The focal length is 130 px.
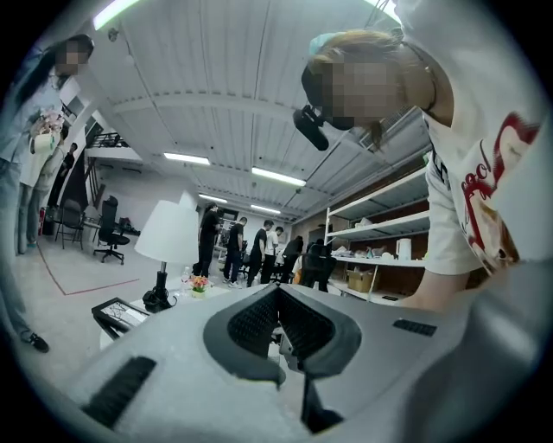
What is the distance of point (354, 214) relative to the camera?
91.61 inches

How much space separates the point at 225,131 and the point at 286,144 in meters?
1.272

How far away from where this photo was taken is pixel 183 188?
4308mm

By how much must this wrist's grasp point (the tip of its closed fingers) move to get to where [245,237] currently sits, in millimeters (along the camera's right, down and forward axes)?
(-1559, 765, 6216)

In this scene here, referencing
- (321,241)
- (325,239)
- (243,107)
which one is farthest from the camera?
(321,241)

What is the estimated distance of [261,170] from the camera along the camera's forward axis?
8.888 ft

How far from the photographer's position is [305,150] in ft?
7.963

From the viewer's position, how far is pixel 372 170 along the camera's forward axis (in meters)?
2.437

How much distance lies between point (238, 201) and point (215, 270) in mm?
3107

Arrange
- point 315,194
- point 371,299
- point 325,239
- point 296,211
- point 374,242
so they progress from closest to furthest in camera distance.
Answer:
point 371,299 → point 374,242 → point 325,239 → point 315,194 → point 296,211

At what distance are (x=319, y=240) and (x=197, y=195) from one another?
18.311ft

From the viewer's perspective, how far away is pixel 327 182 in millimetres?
3432

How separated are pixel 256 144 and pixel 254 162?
622 mm

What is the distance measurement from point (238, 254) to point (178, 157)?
2720 millimetres

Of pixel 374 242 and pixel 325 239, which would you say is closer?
pixel 374 242

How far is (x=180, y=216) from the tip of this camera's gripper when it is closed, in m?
0.383

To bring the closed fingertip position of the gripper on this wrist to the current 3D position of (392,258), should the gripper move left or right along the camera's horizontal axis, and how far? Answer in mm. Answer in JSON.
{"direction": "right", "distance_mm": 1303}

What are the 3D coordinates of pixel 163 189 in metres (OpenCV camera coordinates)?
(-4.371, -1.235, 4.020)

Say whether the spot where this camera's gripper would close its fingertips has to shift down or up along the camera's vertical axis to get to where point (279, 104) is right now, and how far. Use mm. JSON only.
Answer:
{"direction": "up", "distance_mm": 1798}

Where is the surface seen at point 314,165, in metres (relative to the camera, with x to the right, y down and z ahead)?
(0.878, -1.287, 2.829)

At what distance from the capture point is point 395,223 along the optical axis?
1142 millimetres

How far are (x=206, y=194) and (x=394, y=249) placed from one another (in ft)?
20.121

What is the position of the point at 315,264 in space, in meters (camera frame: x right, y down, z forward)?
(0.538, 0.603, 1.721)

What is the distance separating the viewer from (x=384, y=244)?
1.799 metres

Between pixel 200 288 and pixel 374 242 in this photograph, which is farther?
pixel 374 242

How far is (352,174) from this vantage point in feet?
9.208

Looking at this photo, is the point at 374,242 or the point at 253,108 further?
the point at 374,242
